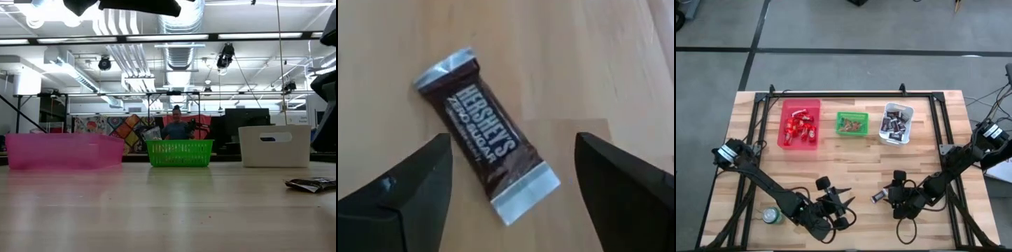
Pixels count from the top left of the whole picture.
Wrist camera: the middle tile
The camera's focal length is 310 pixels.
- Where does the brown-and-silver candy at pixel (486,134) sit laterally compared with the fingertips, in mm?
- Roughly 13 mm to the left.
